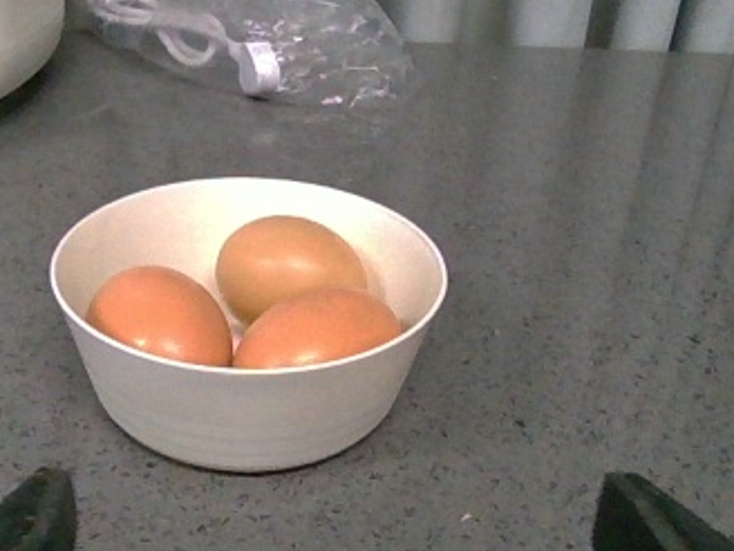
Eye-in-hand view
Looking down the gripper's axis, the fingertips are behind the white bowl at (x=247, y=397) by 10.8 cm.
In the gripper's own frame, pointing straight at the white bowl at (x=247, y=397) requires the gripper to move down.
